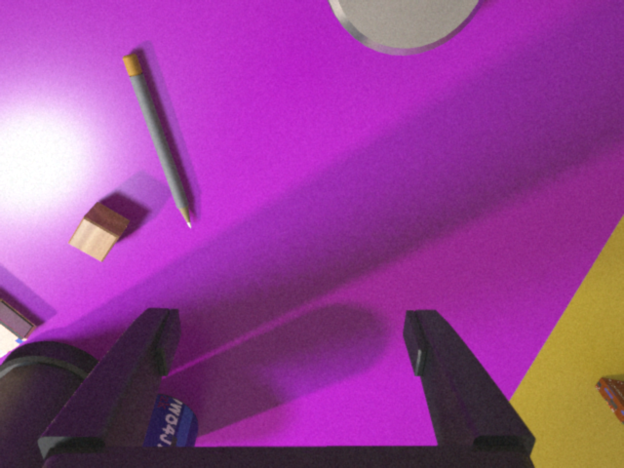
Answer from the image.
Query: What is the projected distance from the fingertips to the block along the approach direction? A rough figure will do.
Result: The forward distance from the fingertips along the approach axis to the block is 0.16 meters.
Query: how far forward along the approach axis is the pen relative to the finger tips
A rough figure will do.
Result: Along the gripper's pointing direction, the pen lies ahead of the fingertips by 0.18 meters.
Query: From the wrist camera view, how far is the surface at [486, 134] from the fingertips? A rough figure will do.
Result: The surface at [486, 134] lies roughly 0.22 meters from the fingertips.
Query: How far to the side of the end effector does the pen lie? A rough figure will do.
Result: The left/right gap between the gripper fingers and the pen measures 0.08 meters left.
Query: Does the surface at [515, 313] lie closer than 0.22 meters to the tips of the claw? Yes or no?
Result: No
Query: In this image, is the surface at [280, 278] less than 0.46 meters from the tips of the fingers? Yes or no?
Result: Yes
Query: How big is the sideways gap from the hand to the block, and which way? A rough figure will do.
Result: Taken left-right from the claw, the block is located 0.13 meters left.
